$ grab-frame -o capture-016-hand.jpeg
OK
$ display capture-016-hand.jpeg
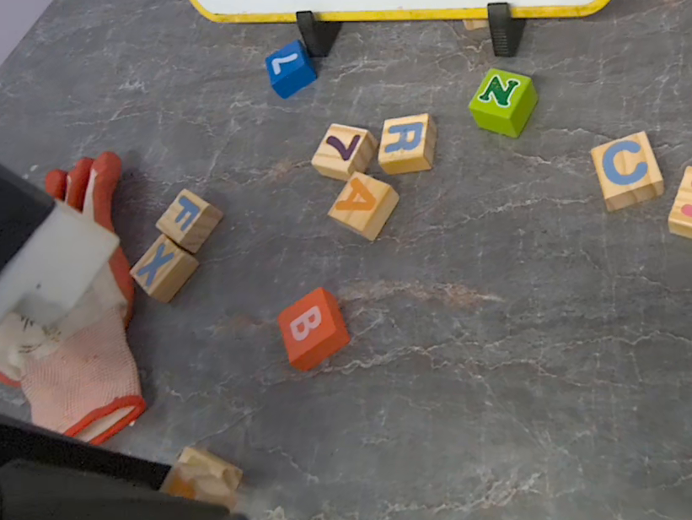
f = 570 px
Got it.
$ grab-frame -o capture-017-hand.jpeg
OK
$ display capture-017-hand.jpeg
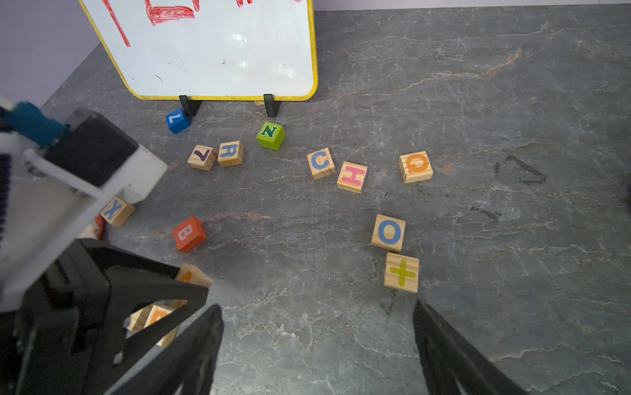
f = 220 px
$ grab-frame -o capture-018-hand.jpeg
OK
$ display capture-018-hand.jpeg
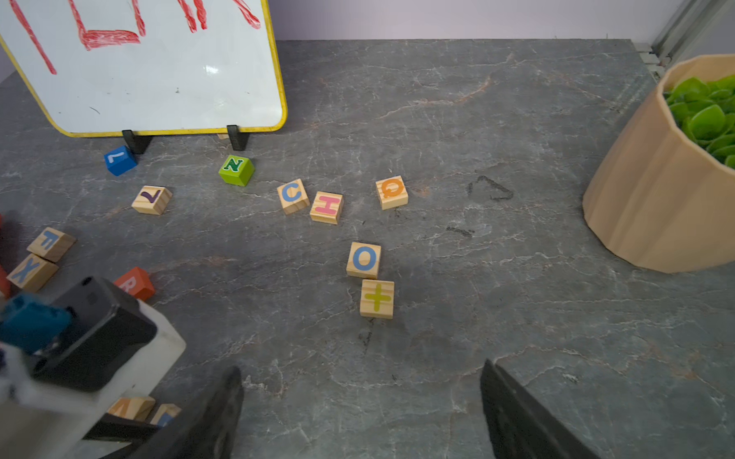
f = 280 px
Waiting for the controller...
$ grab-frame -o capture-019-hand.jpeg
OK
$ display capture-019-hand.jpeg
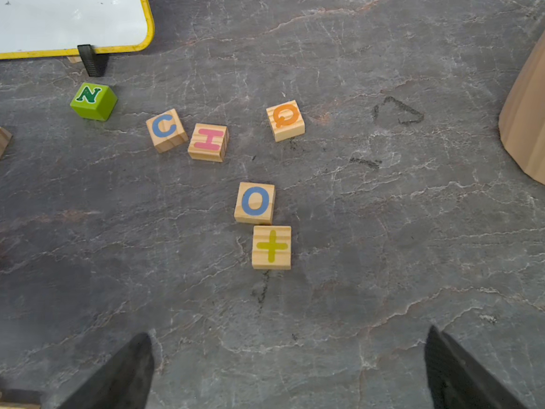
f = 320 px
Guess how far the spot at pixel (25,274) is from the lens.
approx. 273 mm

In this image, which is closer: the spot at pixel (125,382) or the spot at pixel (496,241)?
the spot at pixel (125,382)

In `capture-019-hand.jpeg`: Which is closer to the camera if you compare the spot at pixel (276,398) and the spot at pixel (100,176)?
the spot at pixel (276,398)

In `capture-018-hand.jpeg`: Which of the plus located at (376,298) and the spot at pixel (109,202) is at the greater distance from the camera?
the spot at pixel (109,202)

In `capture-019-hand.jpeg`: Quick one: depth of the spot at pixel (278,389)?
approx. 227 mm

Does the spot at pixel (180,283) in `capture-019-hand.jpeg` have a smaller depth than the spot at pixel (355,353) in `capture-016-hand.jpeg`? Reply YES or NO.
YES

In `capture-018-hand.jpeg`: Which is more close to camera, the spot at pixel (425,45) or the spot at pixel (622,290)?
the spot at pixel (622,290)

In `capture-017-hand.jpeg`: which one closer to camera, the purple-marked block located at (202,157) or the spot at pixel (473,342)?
the spot at pixel (473,342)

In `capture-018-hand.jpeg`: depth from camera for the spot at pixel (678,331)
approx. 243 mm

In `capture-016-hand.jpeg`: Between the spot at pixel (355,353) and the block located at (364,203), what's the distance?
approx. 79 mm

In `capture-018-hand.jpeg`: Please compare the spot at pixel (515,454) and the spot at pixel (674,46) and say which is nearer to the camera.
the spot at pixel (515,454)

